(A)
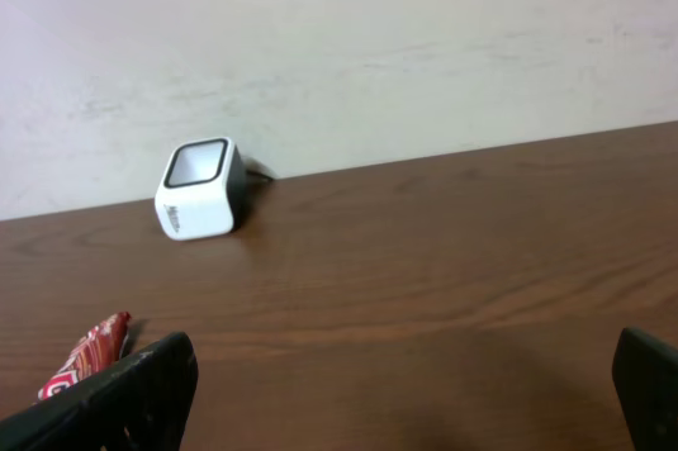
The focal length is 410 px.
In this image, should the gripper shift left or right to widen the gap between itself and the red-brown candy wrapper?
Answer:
right
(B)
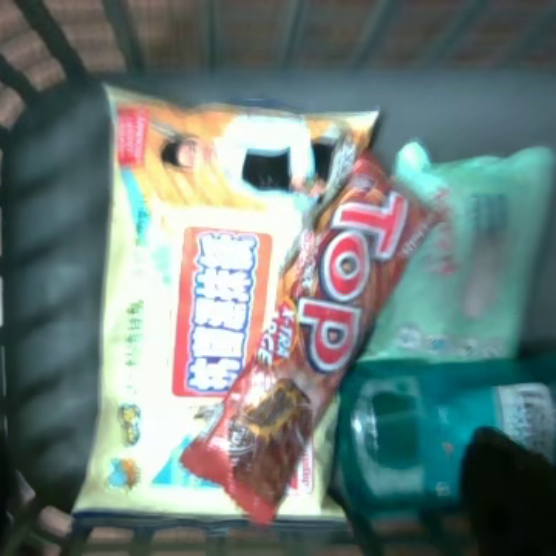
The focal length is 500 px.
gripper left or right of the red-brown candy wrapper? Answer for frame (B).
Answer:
left
